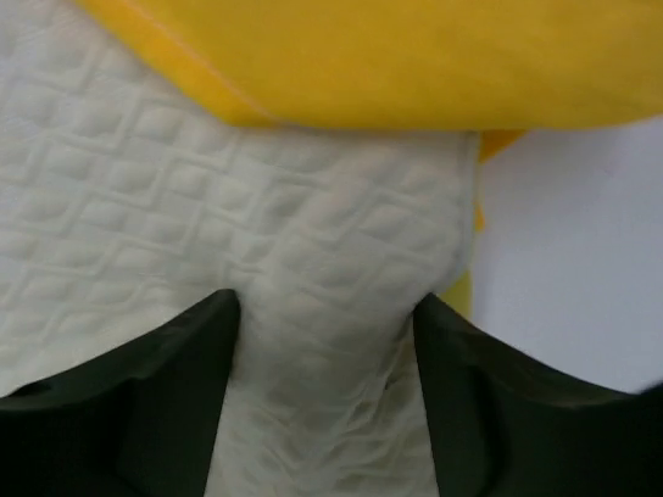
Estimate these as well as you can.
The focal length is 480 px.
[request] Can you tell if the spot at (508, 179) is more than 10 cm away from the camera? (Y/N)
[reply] Y.
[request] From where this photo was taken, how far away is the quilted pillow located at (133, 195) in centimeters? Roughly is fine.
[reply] The camera sees the quilted pillow located at (133, 195) at a depth of 14 cm.
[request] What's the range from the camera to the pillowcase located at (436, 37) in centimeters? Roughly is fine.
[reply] The pillowcase located at (436, 37) has a depth from the camera of 10 cm.
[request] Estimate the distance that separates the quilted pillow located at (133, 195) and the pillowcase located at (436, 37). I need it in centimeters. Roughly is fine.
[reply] The direct distance between the quilted pillow located at (133, 195) and the pillowcase located at (436, 37) works out to 9 cm.
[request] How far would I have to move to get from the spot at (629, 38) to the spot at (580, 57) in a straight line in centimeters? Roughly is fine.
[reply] A string stretched from the spot at (629, 38) to the spot at (580, 57) would measure 1 cm.
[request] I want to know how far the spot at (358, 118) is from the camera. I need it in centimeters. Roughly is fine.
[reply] In this image, the depth of the spot at (358, 118) is roughly 11 cm.
